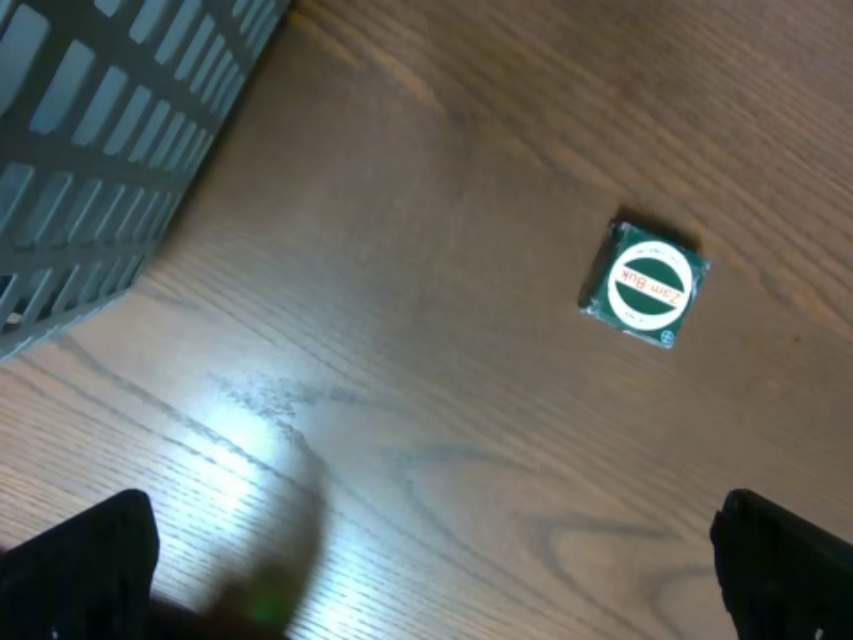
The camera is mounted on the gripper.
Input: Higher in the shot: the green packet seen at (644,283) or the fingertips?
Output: the green packet seen at (644,283)
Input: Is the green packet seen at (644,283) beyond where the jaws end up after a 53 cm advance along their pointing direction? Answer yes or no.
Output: no
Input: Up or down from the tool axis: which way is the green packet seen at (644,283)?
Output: down
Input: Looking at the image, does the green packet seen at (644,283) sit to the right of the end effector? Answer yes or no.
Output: yes
